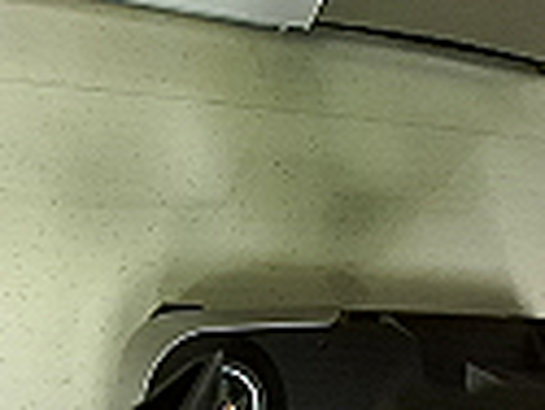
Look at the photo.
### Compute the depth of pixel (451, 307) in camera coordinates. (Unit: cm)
69.5 cm

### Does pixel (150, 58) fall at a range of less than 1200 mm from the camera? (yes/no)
Yes

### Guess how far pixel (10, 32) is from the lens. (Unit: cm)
63.0 cm

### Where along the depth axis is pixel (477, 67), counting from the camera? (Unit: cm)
89.3 cm

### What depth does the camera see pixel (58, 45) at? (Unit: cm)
64.3 cm

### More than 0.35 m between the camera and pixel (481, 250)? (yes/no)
Yes

